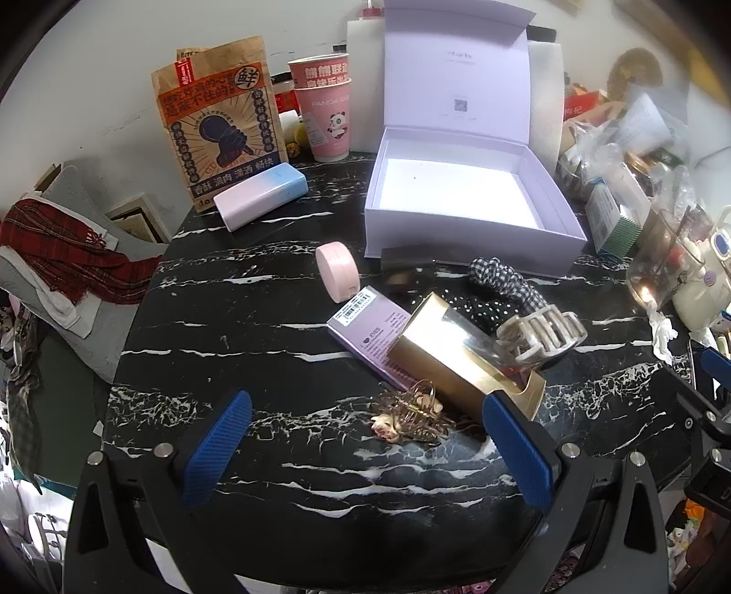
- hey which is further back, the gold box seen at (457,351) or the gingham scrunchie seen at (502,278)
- The farther one is the gingham scrunchie.
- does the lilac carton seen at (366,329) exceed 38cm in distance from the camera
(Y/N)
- N
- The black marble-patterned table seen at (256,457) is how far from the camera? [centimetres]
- The black marble-patterned table seen at (256,457) sits about 17.8cm away.
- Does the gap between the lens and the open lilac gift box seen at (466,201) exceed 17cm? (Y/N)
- Y
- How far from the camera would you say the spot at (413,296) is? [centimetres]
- Close to 23.8cm.
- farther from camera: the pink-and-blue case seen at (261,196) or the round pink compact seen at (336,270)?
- It would be the pink-and-blue case.
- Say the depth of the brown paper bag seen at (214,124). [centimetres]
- I'd estimate 26.9cm.
